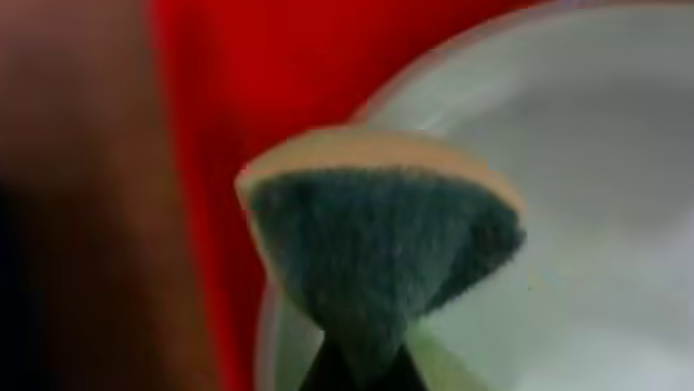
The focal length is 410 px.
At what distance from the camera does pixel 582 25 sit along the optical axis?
0.11 meters

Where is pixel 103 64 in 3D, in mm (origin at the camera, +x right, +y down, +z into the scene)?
(-89, -48, 153)

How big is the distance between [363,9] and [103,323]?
13.5 centimetres

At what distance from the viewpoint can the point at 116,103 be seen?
149mm

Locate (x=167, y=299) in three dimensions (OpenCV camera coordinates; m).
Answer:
(-0.057, 0.033, 0.133)

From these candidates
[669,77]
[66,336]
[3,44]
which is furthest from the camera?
[3,44]

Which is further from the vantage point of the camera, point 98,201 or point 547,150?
point 98,201

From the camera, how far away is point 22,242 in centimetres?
14.7

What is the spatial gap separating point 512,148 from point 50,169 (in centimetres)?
15.6

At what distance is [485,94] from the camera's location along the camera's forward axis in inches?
4.53

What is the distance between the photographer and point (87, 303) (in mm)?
138

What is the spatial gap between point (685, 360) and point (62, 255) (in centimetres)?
19.2

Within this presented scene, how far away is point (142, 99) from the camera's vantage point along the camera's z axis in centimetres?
14.7

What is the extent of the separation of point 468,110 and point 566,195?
37 millimetres

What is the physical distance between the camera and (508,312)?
109 millimetres

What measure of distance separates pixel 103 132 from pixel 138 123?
1.4 centimetres

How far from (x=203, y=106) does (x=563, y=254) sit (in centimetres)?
12.3

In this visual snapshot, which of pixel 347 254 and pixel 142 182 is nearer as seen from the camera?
pixel 347 254

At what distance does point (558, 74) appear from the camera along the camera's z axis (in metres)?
0.11

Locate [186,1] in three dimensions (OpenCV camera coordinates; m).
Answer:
(-0.058, -0.070, 0.150)

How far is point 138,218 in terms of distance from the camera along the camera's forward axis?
0.14 m

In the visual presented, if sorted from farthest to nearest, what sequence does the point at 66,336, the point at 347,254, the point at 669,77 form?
the point at 66,336, the point at 669,77, the point at 347,254
